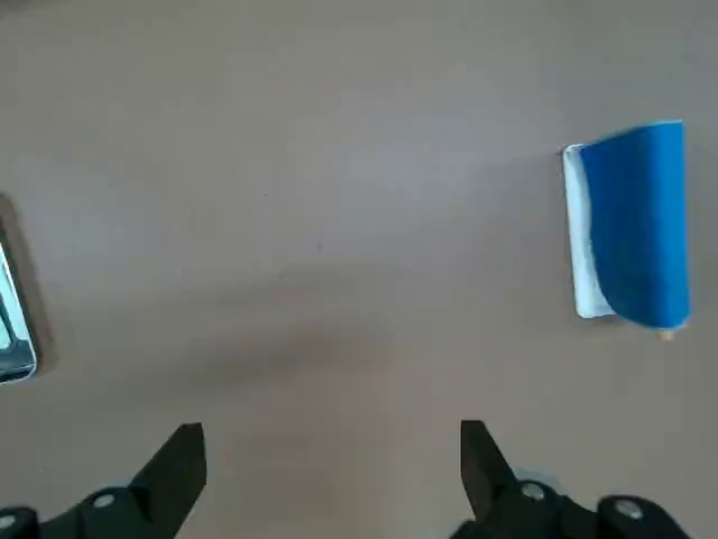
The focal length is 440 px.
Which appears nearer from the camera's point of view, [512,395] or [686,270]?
[686,270]

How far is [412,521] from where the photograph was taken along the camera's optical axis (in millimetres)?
650

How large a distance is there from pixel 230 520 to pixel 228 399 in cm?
19.2

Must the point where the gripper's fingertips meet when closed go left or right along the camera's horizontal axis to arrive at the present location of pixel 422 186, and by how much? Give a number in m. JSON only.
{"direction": "right", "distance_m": 0.092}

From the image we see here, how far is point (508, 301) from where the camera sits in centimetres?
60.9

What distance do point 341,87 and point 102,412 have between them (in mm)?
569

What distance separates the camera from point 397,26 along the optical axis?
0.562 metres

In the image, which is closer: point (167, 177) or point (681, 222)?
point (681, 222)

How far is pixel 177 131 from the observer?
1.886 ft

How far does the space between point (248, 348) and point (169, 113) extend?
0.334 metres

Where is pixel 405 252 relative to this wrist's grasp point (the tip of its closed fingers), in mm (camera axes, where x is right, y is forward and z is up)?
(70, 443, 81)

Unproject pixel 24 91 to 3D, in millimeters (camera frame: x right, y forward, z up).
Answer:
(-441, 567, 236)

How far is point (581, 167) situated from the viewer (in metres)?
0.585

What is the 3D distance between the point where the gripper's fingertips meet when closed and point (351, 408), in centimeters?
49.2

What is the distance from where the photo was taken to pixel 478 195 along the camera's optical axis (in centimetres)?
59.0

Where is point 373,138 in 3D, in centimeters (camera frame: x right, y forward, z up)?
(1.7, 57.9, 17.7)

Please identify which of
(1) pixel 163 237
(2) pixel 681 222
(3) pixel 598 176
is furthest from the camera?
(1) pixel 163 237

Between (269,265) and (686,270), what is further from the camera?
(269,265)

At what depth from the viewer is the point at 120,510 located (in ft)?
0.303

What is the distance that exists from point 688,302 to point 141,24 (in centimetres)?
74.9

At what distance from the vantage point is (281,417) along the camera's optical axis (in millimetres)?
627

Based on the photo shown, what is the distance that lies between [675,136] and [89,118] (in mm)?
704

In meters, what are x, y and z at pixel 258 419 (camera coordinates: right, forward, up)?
(-0.148, 0.627, -0.214)

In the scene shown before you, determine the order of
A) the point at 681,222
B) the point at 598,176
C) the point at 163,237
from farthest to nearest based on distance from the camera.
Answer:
the point at 163,237 → the point at 598,176 → the point at 681,222

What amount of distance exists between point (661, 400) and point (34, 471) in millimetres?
925

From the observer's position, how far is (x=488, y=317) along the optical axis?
0.612 metres

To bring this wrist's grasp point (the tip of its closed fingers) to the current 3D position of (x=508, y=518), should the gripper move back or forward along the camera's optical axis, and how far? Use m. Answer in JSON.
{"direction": "back", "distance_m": 0.069}
